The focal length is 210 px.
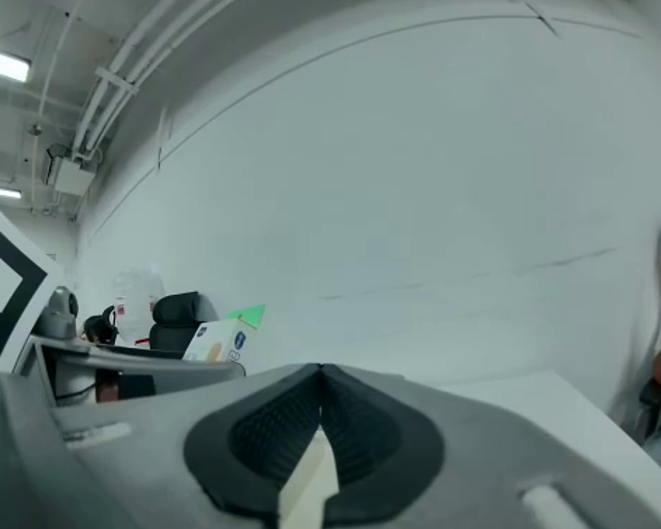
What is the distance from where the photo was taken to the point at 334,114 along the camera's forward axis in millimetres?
746

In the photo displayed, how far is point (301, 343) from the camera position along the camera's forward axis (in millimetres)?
754

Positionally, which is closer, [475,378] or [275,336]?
[475,378]

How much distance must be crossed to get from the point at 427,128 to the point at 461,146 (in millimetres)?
132

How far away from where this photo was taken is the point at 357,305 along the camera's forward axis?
0.686m

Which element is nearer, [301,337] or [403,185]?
[403,185]

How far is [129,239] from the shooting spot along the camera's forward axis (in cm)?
140.4

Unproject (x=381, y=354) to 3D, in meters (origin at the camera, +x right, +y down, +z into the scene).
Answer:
(0.163, 0.289, 0.648)

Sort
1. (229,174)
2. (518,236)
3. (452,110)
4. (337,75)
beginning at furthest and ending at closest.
(229,174) → (337,75) → (452,110) → (518,236)

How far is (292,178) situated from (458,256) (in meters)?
0.656

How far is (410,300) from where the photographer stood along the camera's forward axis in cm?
62.6

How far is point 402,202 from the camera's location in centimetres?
64.6

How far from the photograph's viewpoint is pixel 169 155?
1.222 meters

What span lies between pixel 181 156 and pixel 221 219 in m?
0.720

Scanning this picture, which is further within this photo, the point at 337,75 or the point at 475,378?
the point at 337,75

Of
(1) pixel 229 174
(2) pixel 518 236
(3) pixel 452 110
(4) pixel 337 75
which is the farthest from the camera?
(1) pixel 229 174

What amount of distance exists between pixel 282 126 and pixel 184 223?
0.772 metres

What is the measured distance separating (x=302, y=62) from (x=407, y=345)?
1.359m

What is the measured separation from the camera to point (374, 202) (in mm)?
679

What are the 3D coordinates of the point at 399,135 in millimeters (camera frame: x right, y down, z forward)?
(244, -449, 653)

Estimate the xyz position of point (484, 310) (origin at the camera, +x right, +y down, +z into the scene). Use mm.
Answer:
(453, 138, 543)

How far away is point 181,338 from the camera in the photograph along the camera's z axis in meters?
0.861

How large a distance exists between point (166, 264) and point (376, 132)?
1.359 meters
